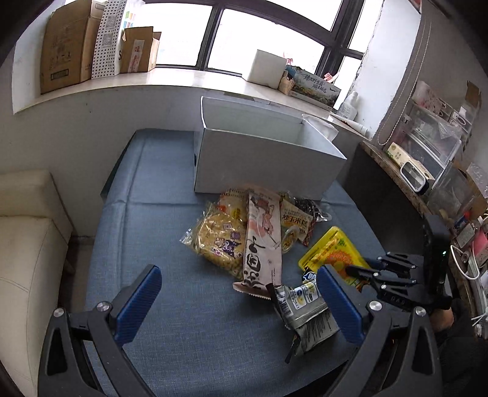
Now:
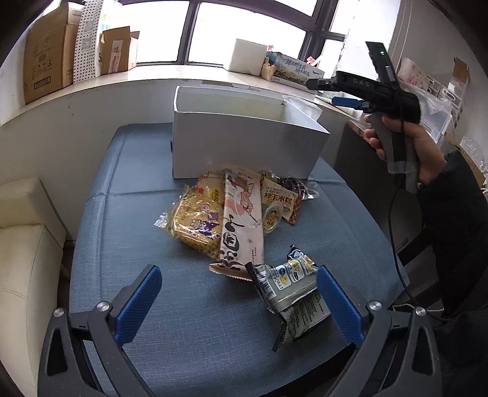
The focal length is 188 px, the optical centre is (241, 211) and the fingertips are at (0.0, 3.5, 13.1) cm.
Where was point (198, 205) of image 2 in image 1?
[221, 223]
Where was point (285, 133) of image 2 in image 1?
[304, 156]
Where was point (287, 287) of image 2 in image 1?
[302, 306]
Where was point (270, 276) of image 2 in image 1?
[288, 296]
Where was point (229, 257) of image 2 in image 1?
[251, 277]
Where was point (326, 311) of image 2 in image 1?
[333, 328]
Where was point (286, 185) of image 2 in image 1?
[302, 207]
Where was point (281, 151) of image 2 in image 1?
[299, 173]
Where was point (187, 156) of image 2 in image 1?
[211, 172]
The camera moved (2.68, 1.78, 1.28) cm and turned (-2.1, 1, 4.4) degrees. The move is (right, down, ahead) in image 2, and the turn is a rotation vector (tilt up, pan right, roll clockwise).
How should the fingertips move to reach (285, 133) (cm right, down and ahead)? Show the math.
In image 1: (304, 156)
Lens distortion: too large to triangulate
Depth by eye ≈ 29.3 cm
Right of the camera ≈ 7.6 cm
Down from the camera ≈ -13.3 cm
Offset = (right, down, depth) - fingertips = (7.6, -13.3, 29.3) - (0.0, 3.5, 13.1) = (7.6, -16.8, 16.2) cm
Between the fingers? no
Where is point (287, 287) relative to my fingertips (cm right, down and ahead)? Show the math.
In image 1: (302, 306)
Lens distortion: too large to triangulate
Depth by eye ≈ 17.0 cm
Right of the camera ≈ 4.5 cm
Down from the camera ≈ 7.4 cm
Offset = (right, down, depth) - fingertips = (4.5, 7.4, 17.0) - (0.0, 3.5, 13.1) = (4.5, 3.9, 3.9) cm
Between the fingers? no
